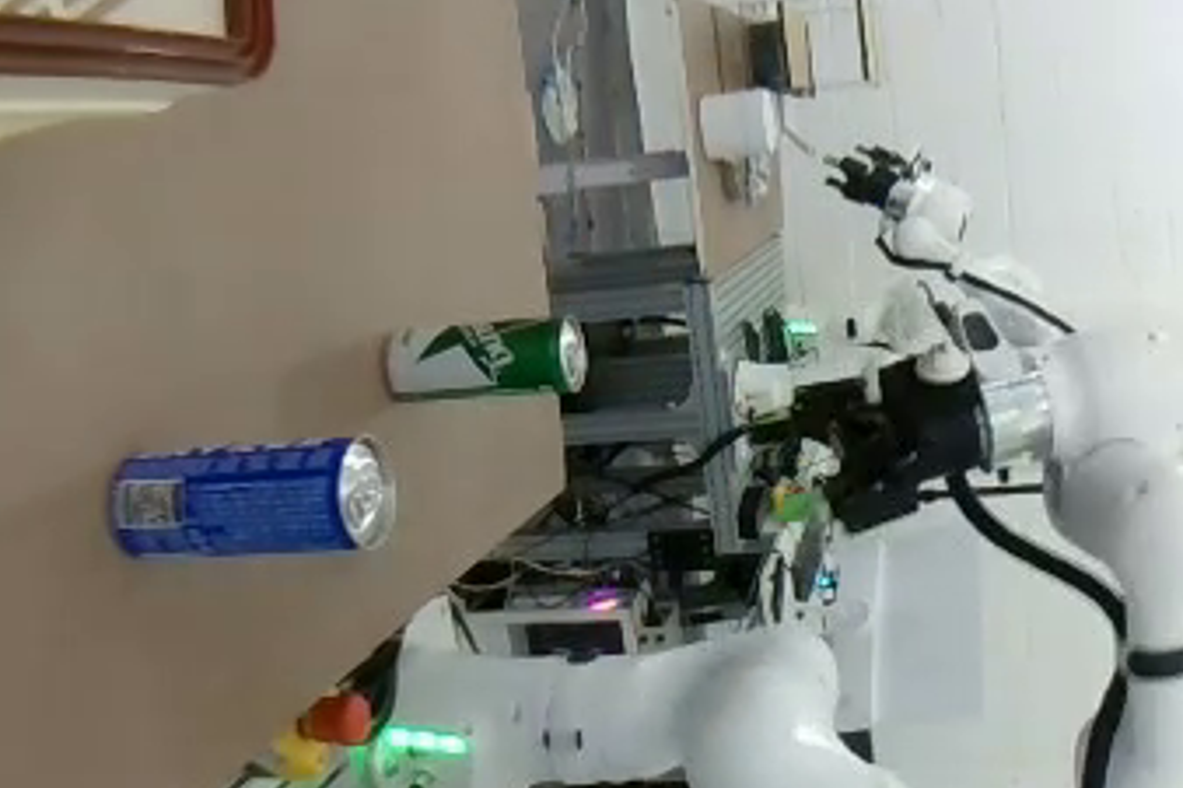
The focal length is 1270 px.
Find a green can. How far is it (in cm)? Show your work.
Pixel: (470, 358)
Endpoints: (386, 361), (585, 355)
Size in pixels = sqrt((585 - 386)**2 + (361 - 355)**2) = 199 px
Real size ~ 13.9 cm
Depth = focal length * real size / size in pixels = 1270 * 13.9 / 199 = 88.7 cm
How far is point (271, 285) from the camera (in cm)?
70.7
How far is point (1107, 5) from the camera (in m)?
3.797
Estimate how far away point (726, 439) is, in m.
2.707
